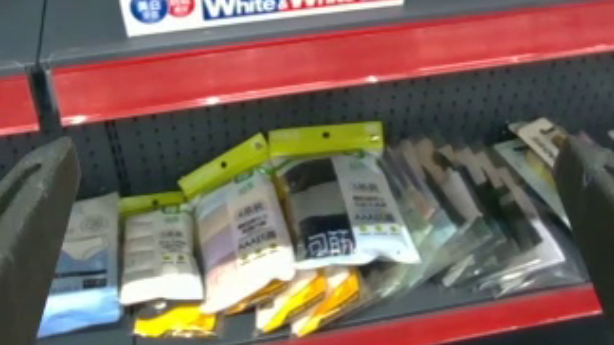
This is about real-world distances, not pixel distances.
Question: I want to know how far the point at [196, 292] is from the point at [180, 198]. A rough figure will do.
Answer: ~17 centimeters.

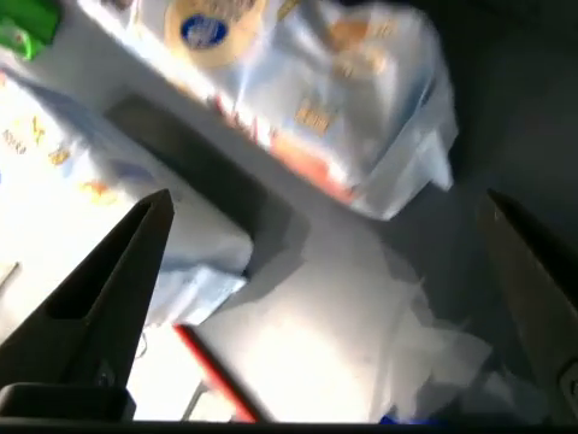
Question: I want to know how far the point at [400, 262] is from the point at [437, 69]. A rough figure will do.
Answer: ~12 centimeters.

